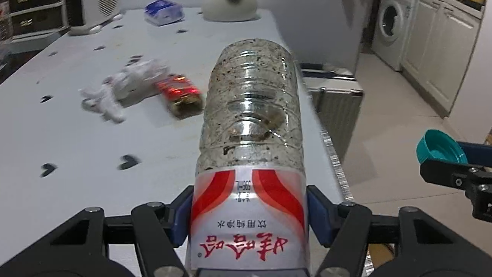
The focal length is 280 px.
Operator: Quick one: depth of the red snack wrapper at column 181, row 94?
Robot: ~410 mm
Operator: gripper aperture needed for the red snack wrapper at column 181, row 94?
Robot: ~55 mm
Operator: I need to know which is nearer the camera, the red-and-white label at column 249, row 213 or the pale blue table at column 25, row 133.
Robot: the red-and-white label
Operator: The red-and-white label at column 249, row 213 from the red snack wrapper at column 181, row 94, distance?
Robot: ~330 mm
